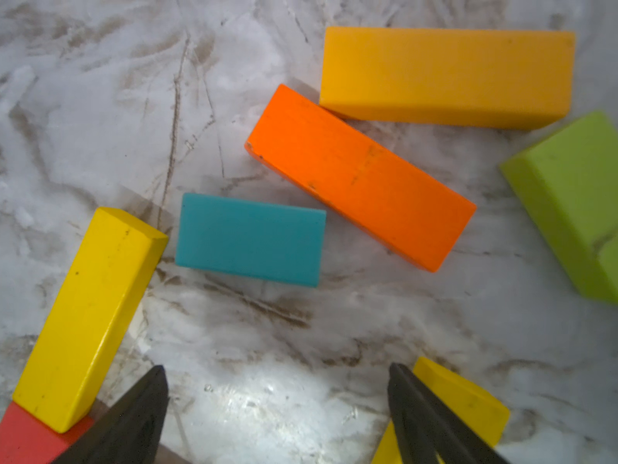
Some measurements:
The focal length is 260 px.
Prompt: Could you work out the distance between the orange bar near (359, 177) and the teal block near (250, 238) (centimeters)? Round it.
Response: 5 cm

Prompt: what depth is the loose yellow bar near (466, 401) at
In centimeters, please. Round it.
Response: 9 cm

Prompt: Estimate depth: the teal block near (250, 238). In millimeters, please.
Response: 105 mm

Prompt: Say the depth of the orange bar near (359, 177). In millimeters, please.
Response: 102 mm

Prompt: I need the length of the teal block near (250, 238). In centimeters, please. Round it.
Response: 6 cm

